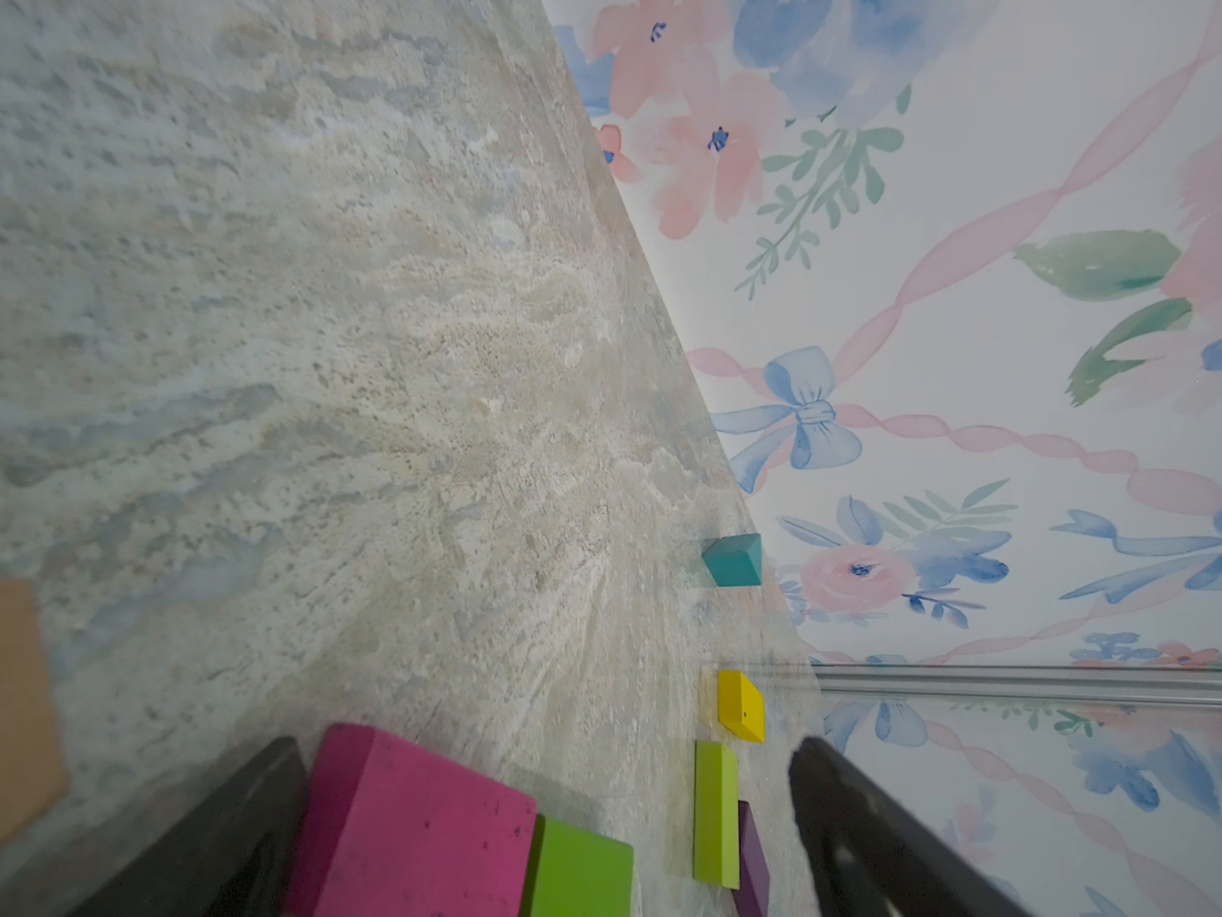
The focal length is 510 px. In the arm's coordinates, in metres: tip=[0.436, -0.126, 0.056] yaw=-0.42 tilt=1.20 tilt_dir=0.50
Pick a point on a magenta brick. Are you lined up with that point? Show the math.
Magenta brick: pixel (415, 825)
Spot straight below the gripper: (436, 746)
Error right in the image ≈ -0.004 m
Error up in the image ≈ -0.013 m
Image right, in the arm's axes = (cos(yaw), sin(yaw)) = (cos(-0.42), sin(-0.42)) = (0.913, -0.408)
Image up, in the arm's axes = (-sin(yaw), cos(yaw)) = (0.408, 0.913)
Move = error right × image right + error up × image up = -0.004 × (0.913, -0.408) + (-0.013) × (0.408, 0.913) = (-0.009, -0.010) m
Goal = tip + move = (0.436, -0.126) + (-0.009, -0.010) = (0.427, -0.136) m
Length of the move = √((-0.009)² + (-0.010)²) = 0.013 m
Lined up (within 0.02 m)? 0.013 < 0.02, so yes
